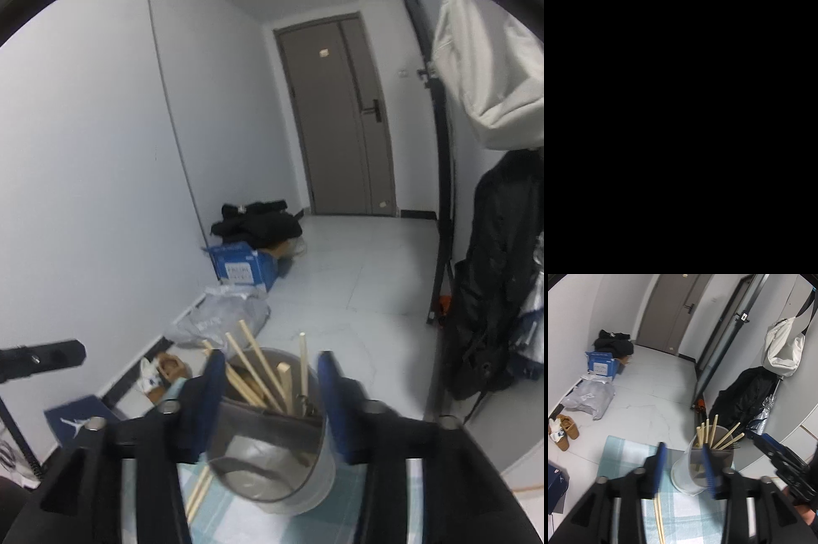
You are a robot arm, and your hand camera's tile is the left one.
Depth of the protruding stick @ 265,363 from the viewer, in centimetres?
19.5 cm.
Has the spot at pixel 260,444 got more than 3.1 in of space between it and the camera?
Yes.
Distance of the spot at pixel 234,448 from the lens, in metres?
0.186 m.
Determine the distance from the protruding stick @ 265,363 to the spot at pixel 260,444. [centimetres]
7.6 cm.
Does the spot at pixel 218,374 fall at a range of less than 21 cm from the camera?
Yes.
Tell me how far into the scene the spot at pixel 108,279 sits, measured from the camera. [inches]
34.4 in.
